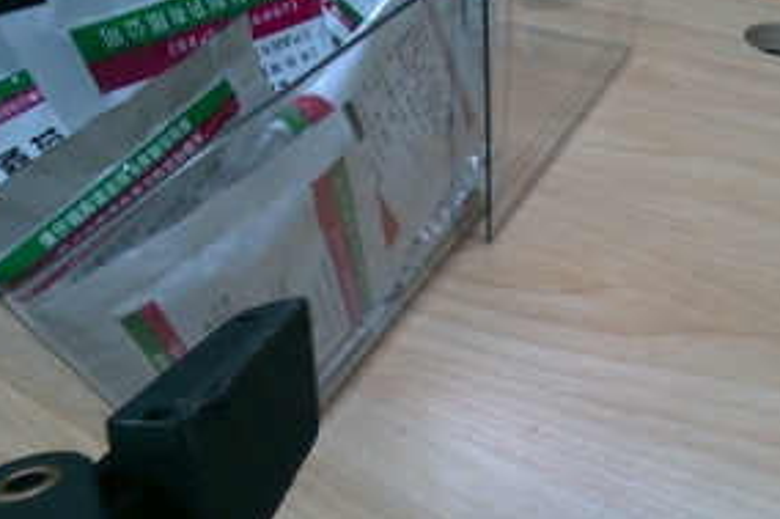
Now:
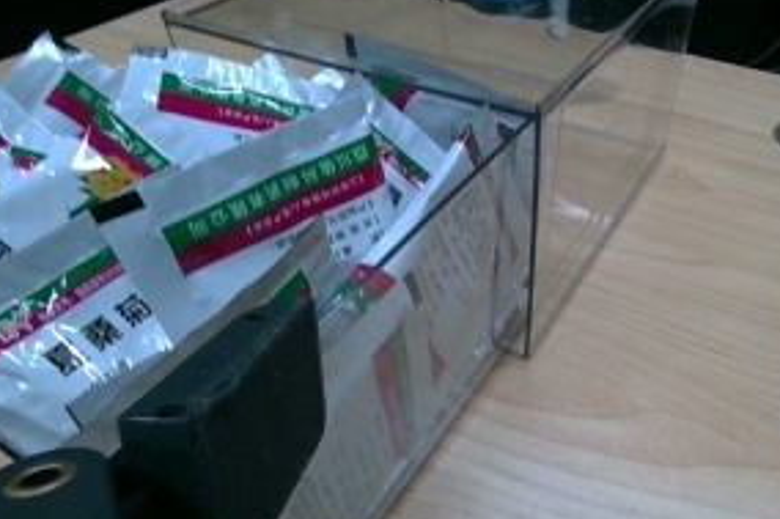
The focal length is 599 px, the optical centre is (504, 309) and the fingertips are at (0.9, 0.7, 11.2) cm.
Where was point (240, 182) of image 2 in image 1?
out of view
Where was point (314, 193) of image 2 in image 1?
[243, 17]
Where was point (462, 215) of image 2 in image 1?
[407, 55]
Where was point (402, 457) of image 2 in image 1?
[357, 323]
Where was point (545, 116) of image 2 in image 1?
out of view
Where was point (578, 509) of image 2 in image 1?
[542, 376]
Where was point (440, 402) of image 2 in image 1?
[396, 272]
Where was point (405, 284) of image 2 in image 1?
[344, 113]
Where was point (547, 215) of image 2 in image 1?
[504, 101]
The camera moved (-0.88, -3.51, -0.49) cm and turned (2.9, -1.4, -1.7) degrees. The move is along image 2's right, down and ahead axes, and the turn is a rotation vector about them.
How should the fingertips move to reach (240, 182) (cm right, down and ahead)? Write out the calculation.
Same point in image 1: out of view, so can't triangulate
Depth ≈ 14.0 cm
Right of the camera = (x - centre x) * depth / focal length = (240 - 504) * 14.0 / 599 = -6.2 cm
Down from the camera = (y - centre y) * depth / focal length = (182 - 309) * 14.0 / 599 = -3.0 cm
Offset = (right, down, depth) - fingertips = (-6.2, -3.0, 14.0) - (0.9, 0.7, 11.2) = (-7.1, -3.7, 2.8) cm
Between the fingers? no
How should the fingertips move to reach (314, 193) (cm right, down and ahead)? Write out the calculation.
Same point in image 1: (243, 17)
Lens distortion: small
With the camera's turn undone = (243, 17) rotated by (-2.9, 1.4, 1.7) degrees = (274, 49)
Parallax in y = 49 - 193 = -144 px
Pixels from centre = 49 - 309 = -260 px
Depth = (focal length * move down - pixels from centre * move ahead) / parallax = (599 * (-3.51) - (-260) * (-0.49)) / (-144) = (-2102.49 - 127.4) / (-144) = -2229.89 / (-144) = 15.5 cm
Right of the camera = (x - centre x) * depth / focal length = (314 - 504) * 15.5 / 599 = -4.9 cm
Down from the camera = (y - centre y) * depth / focal length = (193 - 309) * 15.5 / 599 = -3.0 cm
Offset = (right, down, depth) - fingertips = (-4.9, -3.0, 15.5) - (0.9, 0.7, 11.2) = (-5.8, -3.7, 4.3) cm
Between the fingers? no
